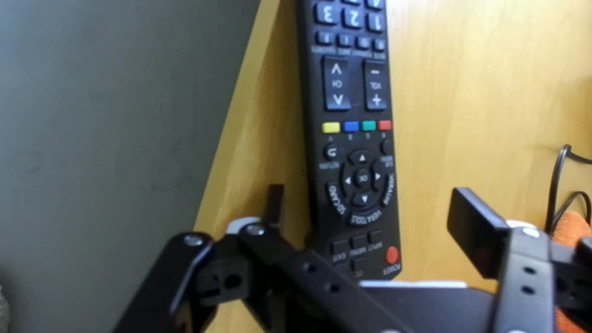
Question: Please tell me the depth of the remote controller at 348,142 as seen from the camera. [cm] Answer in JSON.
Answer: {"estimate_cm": 15.5}

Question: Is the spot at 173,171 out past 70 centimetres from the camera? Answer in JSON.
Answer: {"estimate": false}

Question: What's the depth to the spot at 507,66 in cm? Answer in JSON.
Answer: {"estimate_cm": 28.6}

